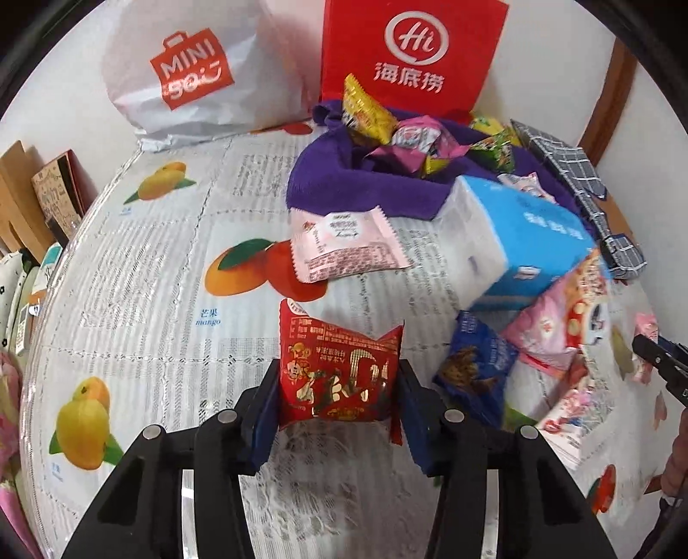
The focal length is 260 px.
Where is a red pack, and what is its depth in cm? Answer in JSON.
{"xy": [335, 373], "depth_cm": 9.4}
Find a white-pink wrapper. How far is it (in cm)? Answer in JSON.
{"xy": [340, 243], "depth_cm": 16.3}
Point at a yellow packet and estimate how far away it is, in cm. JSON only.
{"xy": [364, 115], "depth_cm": 18.1}
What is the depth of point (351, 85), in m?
0.170
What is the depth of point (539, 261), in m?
0.124
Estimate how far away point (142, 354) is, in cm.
12.7
